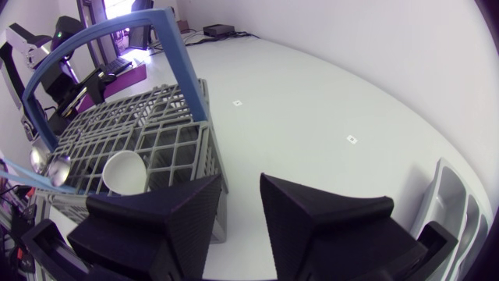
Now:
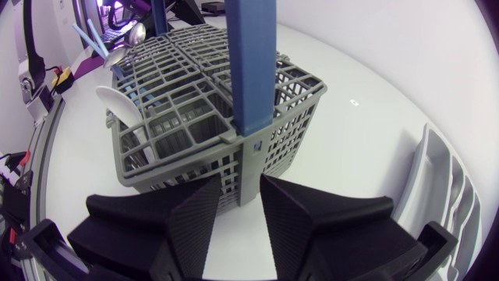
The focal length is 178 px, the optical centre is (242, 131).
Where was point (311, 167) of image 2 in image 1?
hidden
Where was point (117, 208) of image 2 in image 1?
on the gripper
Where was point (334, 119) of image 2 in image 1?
[321, 168]
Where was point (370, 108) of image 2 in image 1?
[373, 144]
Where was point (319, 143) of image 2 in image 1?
hidden
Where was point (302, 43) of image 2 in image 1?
[301, 65]
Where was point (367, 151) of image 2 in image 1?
hidden
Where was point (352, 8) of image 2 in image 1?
[351, 17]
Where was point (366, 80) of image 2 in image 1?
[371, 103]
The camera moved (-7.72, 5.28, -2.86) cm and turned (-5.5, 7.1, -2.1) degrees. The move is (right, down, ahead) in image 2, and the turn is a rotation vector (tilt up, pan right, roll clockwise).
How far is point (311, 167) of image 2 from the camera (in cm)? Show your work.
Same point in image 1: hidden, so can't triangulate
Depth by eye: about 21.1 cm
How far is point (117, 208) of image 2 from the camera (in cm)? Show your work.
Same point in image 1: it moves with the camera, so can't triangulate
Depth by eye: about 3.7 cm
